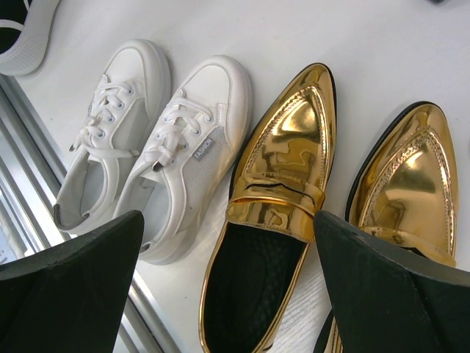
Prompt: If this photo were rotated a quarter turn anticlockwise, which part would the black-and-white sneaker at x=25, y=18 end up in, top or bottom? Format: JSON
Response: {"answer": "bottom"}

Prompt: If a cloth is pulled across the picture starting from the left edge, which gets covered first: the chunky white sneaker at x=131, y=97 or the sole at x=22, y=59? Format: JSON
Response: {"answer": "the sole"}

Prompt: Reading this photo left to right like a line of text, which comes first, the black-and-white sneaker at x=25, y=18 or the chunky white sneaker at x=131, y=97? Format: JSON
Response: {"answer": "the black-and-white sneaker"}

